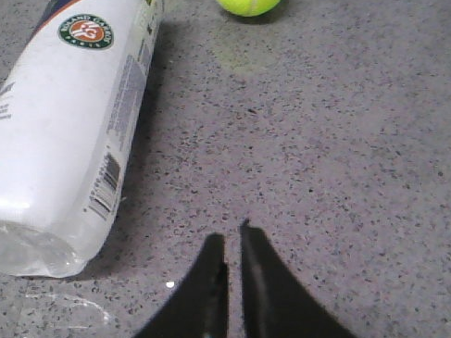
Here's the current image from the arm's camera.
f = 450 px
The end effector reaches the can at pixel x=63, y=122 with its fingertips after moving 8 cm left, 0 cm up and 11 cm forward.
